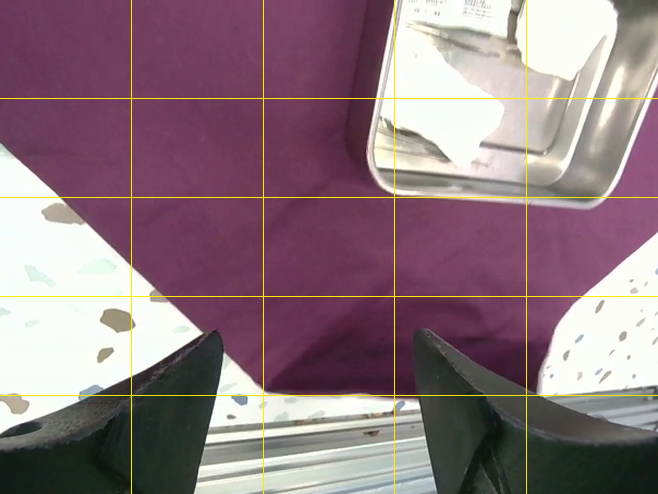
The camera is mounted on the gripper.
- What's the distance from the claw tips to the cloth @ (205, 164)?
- 5.8 inches
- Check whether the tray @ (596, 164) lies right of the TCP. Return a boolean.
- true
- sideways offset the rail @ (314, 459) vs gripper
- left by 0.7 inches
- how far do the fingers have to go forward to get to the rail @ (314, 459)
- 1.9 inches
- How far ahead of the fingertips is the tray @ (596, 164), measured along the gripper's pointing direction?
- 8.6 inches
